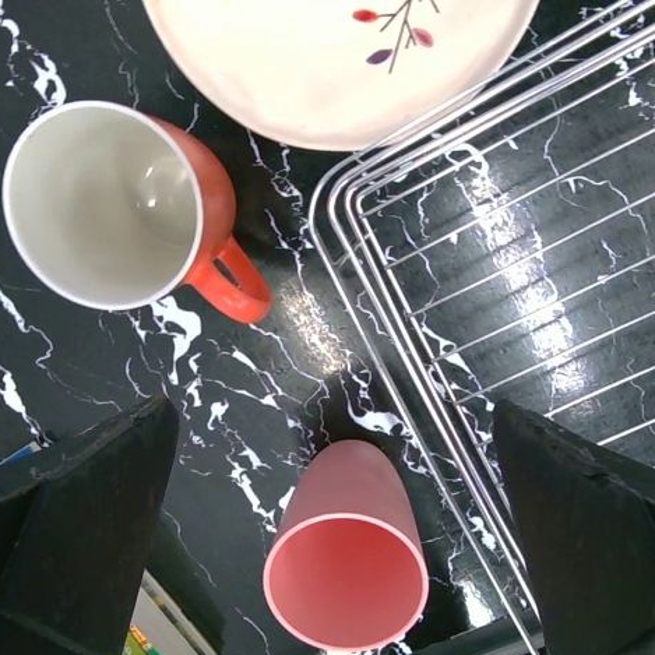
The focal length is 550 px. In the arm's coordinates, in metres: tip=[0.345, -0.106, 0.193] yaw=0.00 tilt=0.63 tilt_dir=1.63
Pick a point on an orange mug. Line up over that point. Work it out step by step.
Orange mug: pixel (120, 203)
Spot straight below the gripper: (353, 300)
Offset right in the image: about -0.126 m
Offset up in the image: about 0.055 m
Image right, in the arm's axes = (cos(yaw), sin(yaw)) = (cos(0.00), sin(0.00)) = (1.000, 0.000)
Image up, in the arm's axes = (-sin(yaw), cos(yaw)) = (0.000, 1.000)
Move = offset right * image right + offset up * image up = -0.126 * (1.000, 0.000) + 0.055 * (0.000, 1.000) = (-0.126, 0.055) m
Goal = tip + move = (0.345, -0.106) + (-0.126, 0.055) = (0.219, -0.051) m
Length of the move = sqrt((-0.126)^2 + 0.055^2) = 0.137 m
Lined up before moving (within 0.02 m)? 0.137 >= 0.02, so no
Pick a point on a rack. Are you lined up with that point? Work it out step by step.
Rack: pixel (560, 245)
Spot straight below the gripper: (353, 300)
Offset right in the image: about 0.118 m
Offset up in the image: about 0.035 m
Image right, in the arm's axes = (cos(yaw), sin(yaw)) = (cos(0.00), sin(0.00)) = (1.000, 0.000)
Image up, in the arm's axes = (-sin(yaw), cos(yaw)) = (0.000, 1.000)
Move = offset right * image right + offset up * image up = 0.118 * (1.000, 0.000) + 0.035 * (0.000, 1.000) = (0.118, 0.035) m
Goal = tip + move = (0.345, -0.106) + (0.118, 0.035) = (0.463, -0.071) m
Length of the move = sqrt(0.118^2 + 0.035^2) = 0.123 m
Lined up (within 0.02 m)? 0.123 >= 0.02, so no
